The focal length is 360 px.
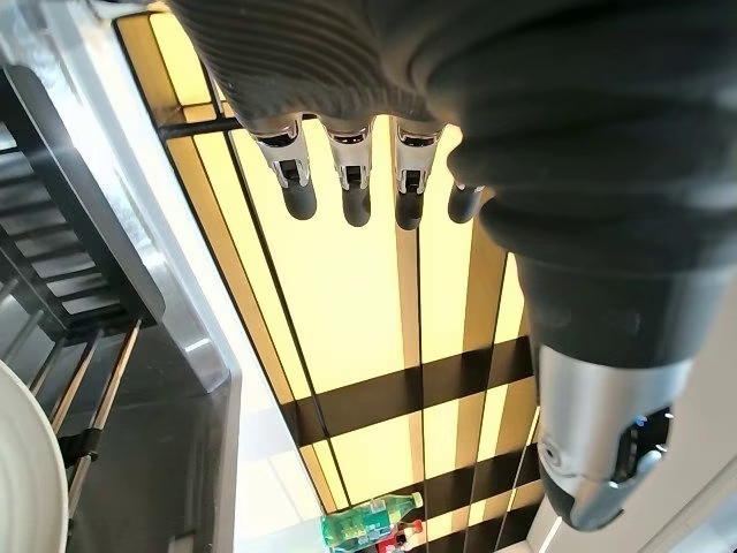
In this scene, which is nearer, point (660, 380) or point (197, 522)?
point (660, 380)

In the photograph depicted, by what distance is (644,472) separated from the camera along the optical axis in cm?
8.5

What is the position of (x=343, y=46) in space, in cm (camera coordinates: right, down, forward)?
(-0.6, -4.5, 6.6)

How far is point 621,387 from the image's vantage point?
69 millimetres

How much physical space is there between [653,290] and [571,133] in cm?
2.9

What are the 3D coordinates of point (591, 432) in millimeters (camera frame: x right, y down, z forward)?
(48, 30, 79)

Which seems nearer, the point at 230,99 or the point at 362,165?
the point at 230,99

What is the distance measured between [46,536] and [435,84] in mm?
272

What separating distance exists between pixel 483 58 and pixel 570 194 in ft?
0.078

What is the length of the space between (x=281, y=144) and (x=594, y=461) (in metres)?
0.129

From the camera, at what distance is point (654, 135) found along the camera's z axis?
0.046 m

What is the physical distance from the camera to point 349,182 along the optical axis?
0.550 feet

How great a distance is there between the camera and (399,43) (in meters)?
0.060

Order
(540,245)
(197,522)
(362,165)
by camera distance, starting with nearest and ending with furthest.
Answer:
(540,245) → (362,165) → (197,522)

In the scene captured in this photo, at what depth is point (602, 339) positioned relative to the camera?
66 millimetres

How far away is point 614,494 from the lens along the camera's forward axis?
0.292 feet

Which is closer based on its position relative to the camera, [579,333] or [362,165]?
[579,333]

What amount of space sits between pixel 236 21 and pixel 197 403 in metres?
0.442

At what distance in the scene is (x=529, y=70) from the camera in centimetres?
4.9

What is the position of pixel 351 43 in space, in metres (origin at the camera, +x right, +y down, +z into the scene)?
(-0.004, -0.045, 0.065)

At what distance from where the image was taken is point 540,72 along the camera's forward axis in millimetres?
48

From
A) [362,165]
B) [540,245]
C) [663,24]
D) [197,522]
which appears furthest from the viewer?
[197,522]

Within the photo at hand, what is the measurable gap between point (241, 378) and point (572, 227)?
47.7cm
